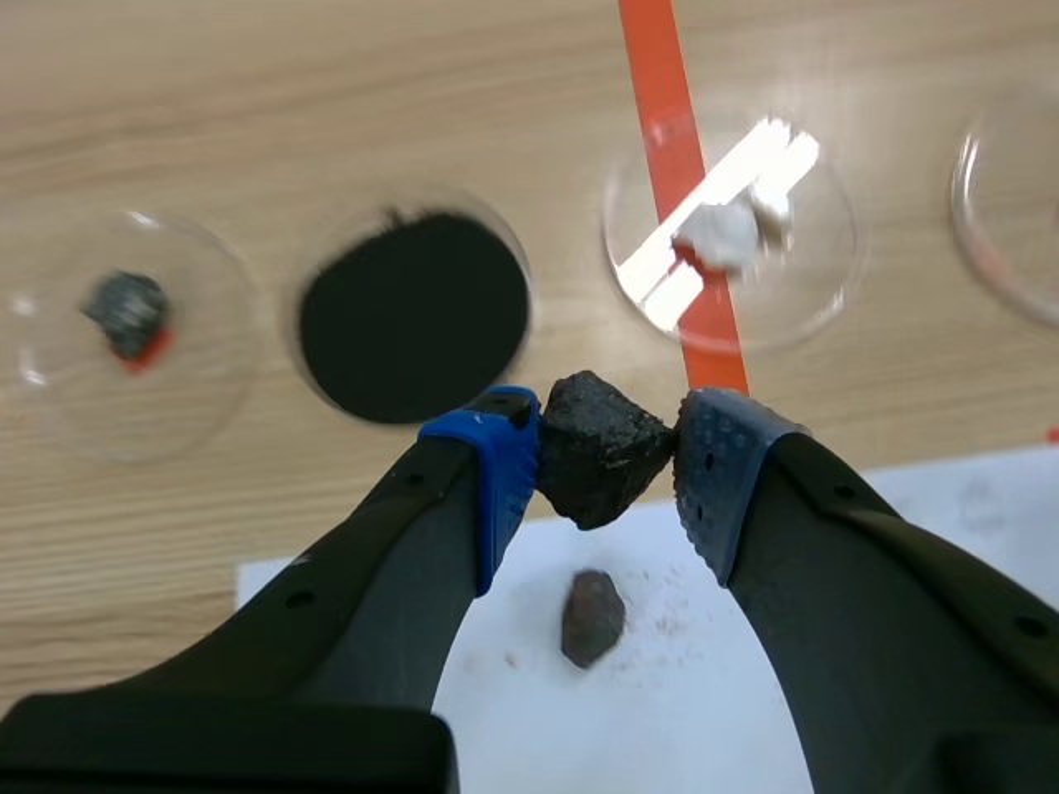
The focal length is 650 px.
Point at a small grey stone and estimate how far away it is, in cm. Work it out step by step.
Location: (129, 310)
Endpoints: (103, 332), (159, 286)
Apparent size = sqrt((159 - 103)^2 + (332 - 286)^2) = 72 px
Actual size ≈ 2.4 cm
Depth = focal length * actual size / apparent size = 650 * 2.4 / 72 = 21.7 cm
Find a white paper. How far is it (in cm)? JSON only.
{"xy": [778, 728], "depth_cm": 20.6}
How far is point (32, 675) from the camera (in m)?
0.217
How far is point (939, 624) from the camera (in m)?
0.073
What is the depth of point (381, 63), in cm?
24.9
